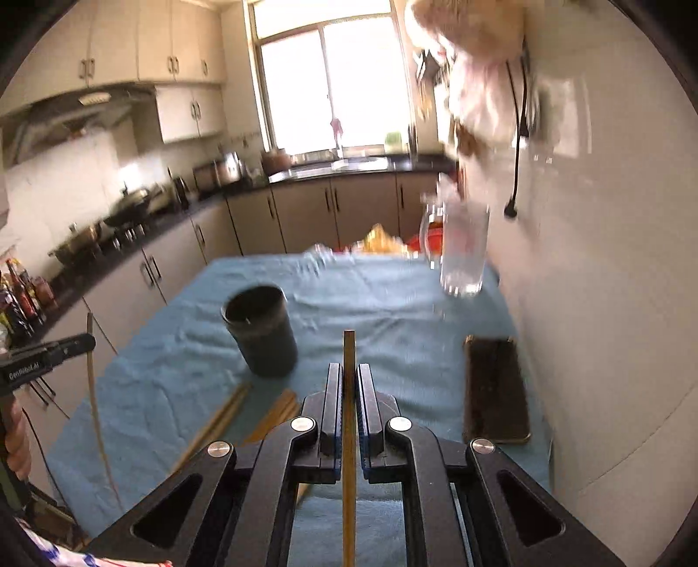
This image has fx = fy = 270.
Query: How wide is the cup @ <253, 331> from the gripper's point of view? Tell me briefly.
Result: It's about 72 millimeters across.
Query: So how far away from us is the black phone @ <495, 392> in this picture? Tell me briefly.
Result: The camera is 269 millimeters from the black phone @ <495, 392>.
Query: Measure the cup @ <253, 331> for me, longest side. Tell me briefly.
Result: I'd say 121 millimeters.
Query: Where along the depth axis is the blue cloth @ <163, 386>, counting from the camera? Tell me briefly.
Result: Approximately 337 millimeters.
